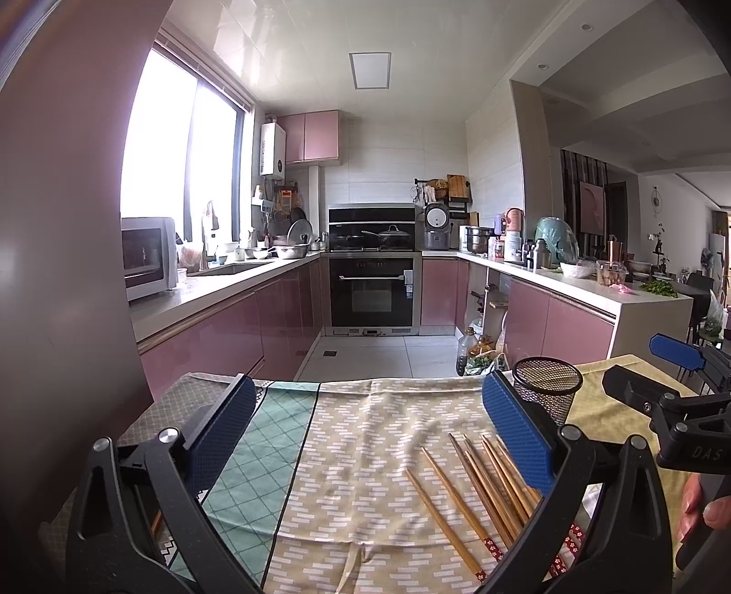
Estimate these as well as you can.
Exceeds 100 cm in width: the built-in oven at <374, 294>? nope
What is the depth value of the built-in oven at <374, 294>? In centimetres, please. 259 cm
